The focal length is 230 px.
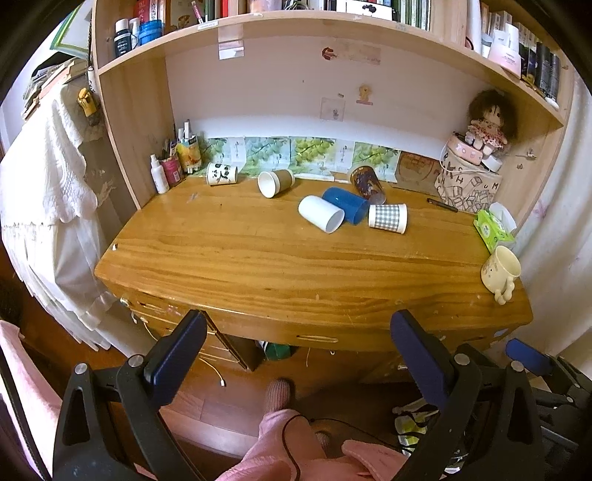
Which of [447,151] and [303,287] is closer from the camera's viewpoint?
[303,287]

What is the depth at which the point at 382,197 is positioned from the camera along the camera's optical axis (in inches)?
21.60

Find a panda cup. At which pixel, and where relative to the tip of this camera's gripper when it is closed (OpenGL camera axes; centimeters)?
(221, 173), offset (-21.7, 25.1, -48.1)

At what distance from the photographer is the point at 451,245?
492 mm

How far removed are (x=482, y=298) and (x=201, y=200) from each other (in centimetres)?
77.0

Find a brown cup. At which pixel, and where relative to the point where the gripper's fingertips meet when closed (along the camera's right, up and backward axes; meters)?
(276, 182), offset (-0.052, 0.203, -0.438)

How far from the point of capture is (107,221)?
20.84 inches

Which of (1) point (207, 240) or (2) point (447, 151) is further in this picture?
(2) point (447, 151)

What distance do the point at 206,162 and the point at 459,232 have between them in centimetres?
88.1

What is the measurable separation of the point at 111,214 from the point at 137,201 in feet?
0.36

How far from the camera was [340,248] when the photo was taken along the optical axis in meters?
0.48

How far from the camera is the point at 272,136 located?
2.218 feet

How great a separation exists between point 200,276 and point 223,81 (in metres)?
0.59

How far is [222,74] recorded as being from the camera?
0.53m

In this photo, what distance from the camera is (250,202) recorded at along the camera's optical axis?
23.12 inches

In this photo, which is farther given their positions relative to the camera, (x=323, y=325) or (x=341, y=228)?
(x=341, y=228)

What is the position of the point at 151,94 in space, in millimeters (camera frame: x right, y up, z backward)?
(-455, 479, -481)

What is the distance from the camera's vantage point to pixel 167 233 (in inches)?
19.97

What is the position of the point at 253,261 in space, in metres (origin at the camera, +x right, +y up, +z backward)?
(-0.086, -0.027, -0.454)

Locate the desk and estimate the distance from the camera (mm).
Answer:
[259,259], 456 mm
